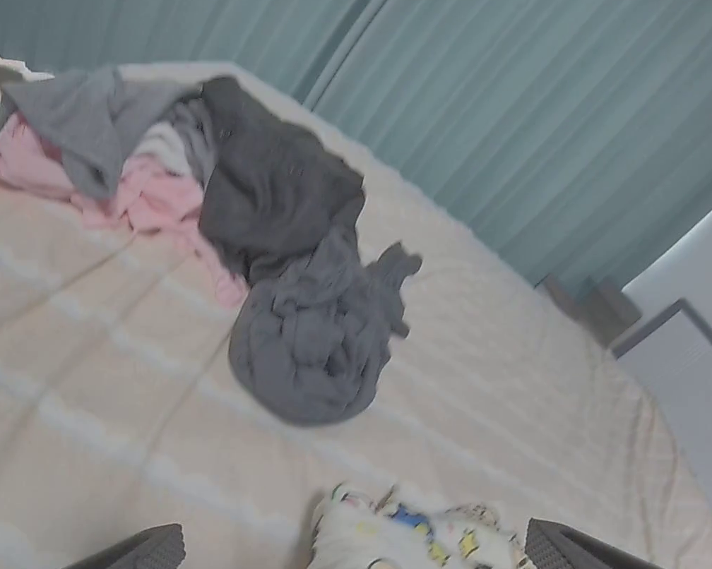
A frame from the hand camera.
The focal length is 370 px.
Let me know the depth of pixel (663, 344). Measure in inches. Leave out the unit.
51.6
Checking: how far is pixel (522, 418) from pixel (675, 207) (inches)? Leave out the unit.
67.9
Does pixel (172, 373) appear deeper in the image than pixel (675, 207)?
no
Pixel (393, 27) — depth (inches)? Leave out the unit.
46.6
